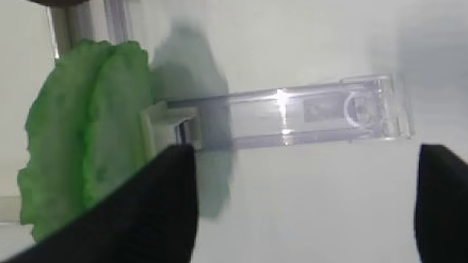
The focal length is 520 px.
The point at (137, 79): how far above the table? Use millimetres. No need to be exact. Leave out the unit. 46
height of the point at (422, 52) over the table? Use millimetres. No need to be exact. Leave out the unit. 0
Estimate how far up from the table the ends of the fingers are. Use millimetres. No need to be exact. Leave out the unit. 184
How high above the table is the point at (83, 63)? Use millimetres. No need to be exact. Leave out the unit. 83
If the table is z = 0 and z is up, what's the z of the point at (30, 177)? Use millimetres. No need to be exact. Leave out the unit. 125
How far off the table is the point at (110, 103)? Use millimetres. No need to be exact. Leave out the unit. 78
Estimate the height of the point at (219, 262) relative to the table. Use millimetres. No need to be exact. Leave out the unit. 0
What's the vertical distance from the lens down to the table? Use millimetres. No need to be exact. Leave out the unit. 301
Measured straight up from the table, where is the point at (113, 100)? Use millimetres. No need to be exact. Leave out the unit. 75
